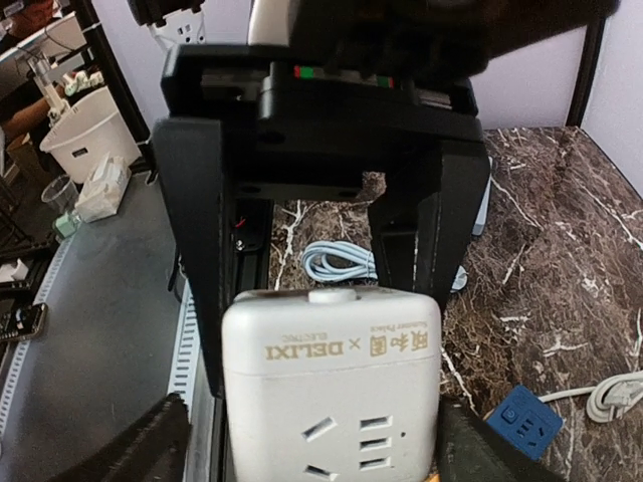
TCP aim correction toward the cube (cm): right: 0.4 and up: 2.4
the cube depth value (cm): 7.7
